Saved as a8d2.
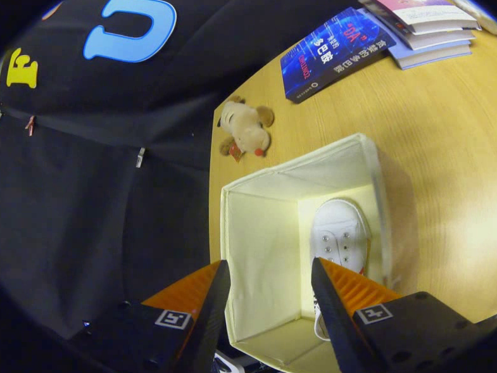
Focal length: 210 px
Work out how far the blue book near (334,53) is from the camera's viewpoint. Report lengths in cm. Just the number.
27.4
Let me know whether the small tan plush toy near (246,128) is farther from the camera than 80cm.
no
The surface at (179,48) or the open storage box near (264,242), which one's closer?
open storage box near (264,242)
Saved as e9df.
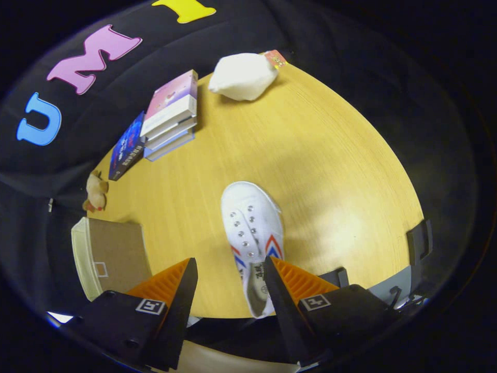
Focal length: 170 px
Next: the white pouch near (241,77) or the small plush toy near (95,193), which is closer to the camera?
white pouch
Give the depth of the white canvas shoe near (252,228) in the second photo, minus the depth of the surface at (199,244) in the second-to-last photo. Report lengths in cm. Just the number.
-69.9
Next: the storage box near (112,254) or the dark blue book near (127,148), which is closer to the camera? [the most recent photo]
storage box
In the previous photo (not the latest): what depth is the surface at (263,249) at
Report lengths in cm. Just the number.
29.0
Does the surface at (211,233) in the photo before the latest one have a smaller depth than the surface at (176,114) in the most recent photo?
no
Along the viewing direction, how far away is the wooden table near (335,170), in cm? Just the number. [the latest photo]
24.8
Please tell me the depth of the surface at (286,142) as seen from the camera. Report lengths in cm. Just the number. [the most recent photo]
29.8
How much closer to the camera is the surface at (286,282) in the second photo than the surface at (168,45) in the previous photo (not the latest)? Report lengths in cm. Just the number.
37.5
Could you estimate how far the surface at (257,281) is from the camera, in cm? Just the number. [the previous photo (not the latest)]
27.3
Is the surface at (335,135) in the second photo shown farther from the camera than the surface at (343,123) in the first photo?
no
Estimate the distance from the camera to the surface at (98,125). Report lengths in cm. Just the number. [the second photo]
49.2
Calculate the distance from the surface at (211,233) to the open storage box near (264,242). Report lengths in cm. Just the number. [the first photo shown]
41.0
